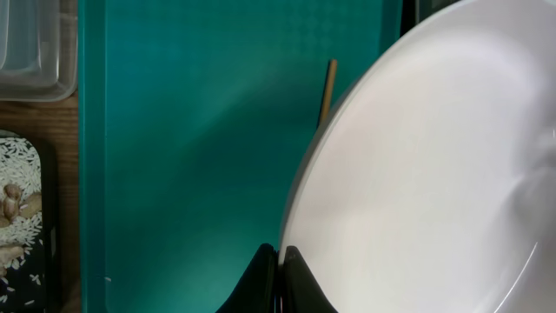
> depth check: pixel [82, 14] vs pixel [321, 55], which is farther
pixel [321, 55]
> Tell me the distance from the camera to pixel [330, 171]. I need it in cm.
about 9.7 centimeters
> i need the depth for pixel [386, 99]
I need it in cm.
about 10.1 centimeters
> Checking: how far is pixel [451, 29] from my camera right now (cm)?
about 9.9 centimeters
> Tell me the distance from the viewpoint to pixel [321, 25]. I need it in cm.
about 29.2 centimeters
> How much distance separates the camera from pixel [136, 278] (cm)?
about 26.9 centimeters
> Can you measure pixel [451, 29] to pixel [386, 99] (cm)?
about 3.3 centimeters
